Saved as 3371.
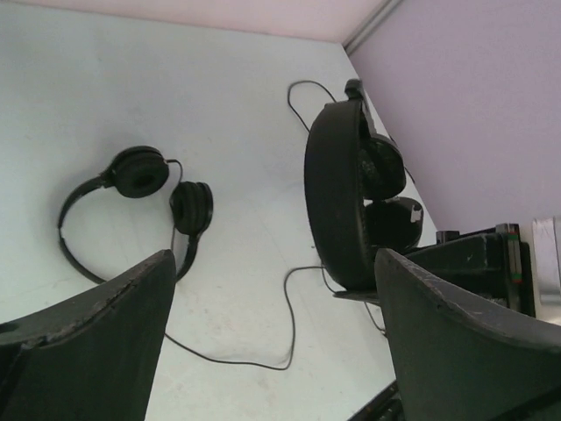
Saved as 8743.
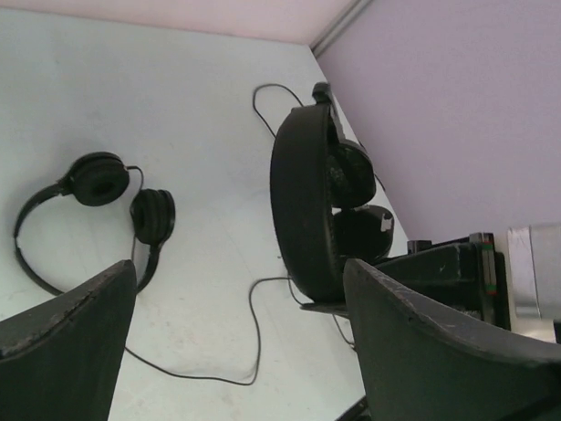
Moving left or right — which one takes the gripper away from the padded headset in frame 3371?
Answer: Right
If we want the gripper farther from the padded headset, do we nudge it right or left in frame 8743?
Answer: Right
